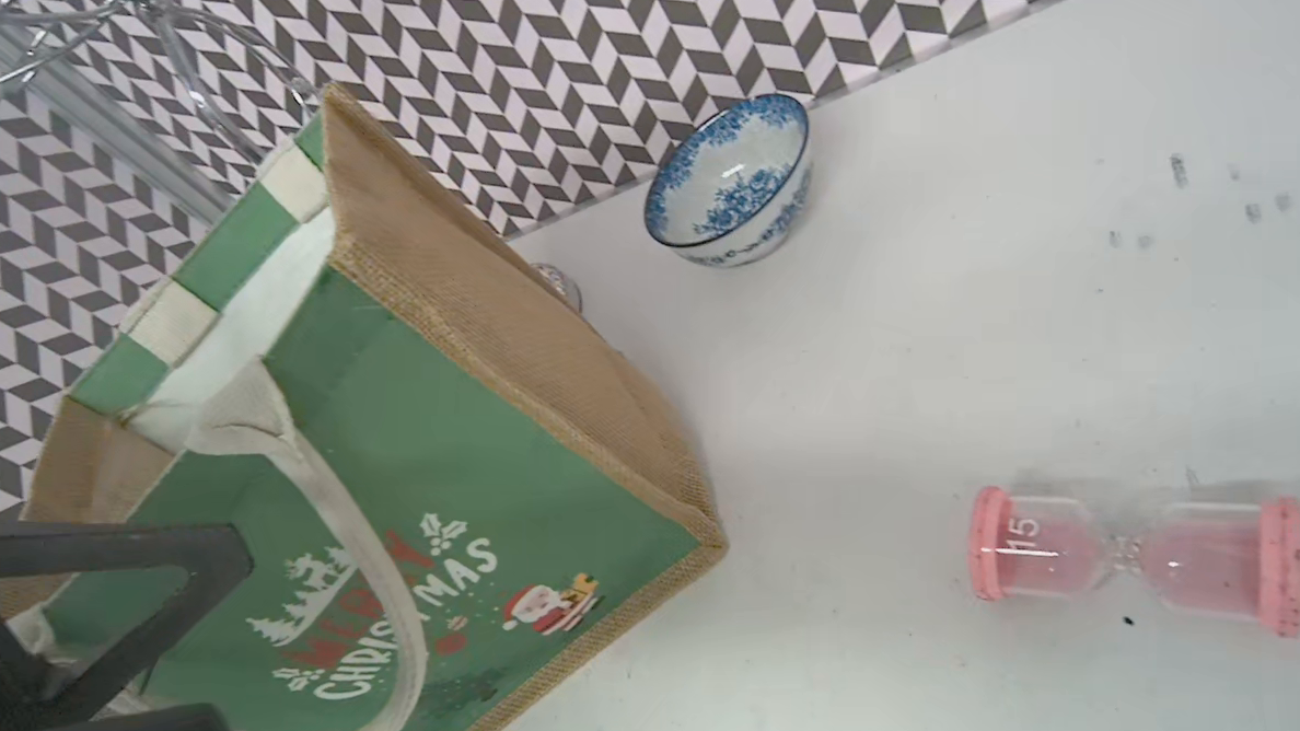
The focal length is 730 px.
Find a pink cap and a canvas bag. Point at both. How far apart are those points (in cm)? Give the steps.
Pink cap: at (1279, 613), depth ~ 23.0 cm
Canvas bag: at (353, 394), depth ~ 27.6 cm
Difference across the image ~ 31.5 cm
Depth difference = 27.6 - 23.0 = 4.6 cm
Total distance = sqrt(difference across the image**2 + depth difference**2) = sqrt(31.5**2 + 4.6**2) = 31.8 cm
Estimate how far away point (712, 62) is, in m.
0.554
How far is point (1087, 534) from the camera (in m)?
0.294
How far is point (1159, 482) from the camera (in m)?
0.295
